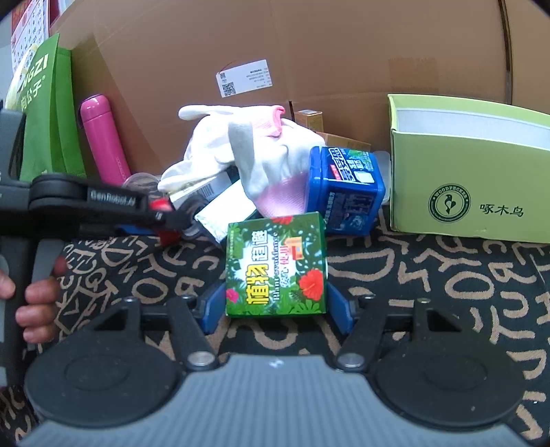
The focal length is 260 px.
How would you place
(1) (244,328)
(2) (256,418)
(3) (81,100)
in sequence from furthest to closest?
(3) (81,100) → (1) (244,328) → (2) (256,418)

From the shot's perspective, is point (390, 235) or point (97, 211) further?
point (390, 235)

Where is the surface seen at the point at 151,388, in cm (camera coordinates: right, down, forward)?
(-2.9, 3.4, 4.6)

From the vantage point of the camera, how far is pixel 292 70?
10.94 inches

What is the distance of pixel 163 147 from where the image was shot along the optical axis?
390 millimetres

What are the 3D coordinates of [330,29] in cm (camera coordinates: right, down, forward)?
(6.5, -25.9, 23.1)

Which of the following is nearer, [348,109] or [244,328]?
[244,328]

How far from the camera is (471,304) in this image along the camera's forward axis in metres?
0.119

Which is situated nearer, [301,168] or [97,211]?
[97,211]

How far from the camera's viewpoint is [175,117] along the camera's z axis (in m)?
0.350

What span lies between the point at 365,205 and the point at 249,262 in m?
0.093

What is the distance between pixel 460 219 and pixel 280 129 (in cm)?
17.2

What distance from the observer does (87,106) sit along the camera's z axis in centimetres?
30.9

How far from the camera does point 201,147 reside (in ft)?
0.810

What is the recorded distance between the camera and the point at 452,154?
5.17 inches

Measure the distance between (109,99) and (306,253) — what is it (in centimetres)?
47.4

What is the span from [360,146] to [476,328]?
263 mm

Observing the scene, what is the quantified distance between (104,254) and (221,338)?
0.191 meters

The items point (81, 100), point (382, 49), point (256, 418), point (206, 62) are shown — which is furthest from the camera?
point (81, 100)

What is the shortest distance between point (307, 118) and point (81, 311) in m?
0.314

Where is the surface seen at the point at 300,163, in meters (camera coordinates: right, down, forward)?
(0.019, -0.065, 0.210)

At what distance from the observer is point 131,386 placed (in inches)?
1.76

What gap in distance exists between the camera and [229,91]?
31.2cm
